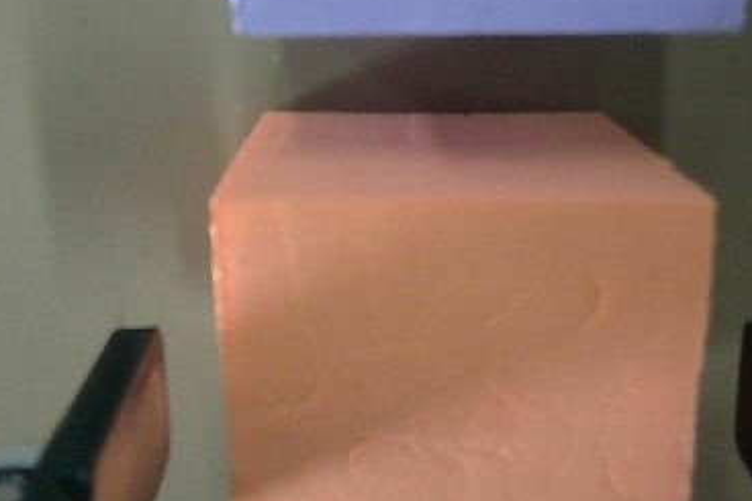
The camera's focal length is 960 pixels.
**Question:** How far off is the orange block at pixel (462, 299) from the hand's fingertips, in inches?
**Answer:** 1.7 inches

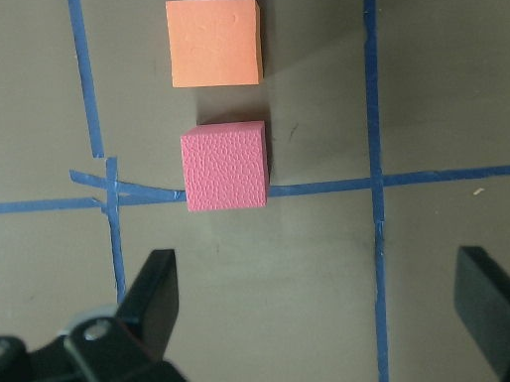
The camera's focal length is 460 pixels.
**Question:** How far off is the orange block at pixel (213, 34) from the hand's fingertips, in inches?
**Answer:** 8.1 inches

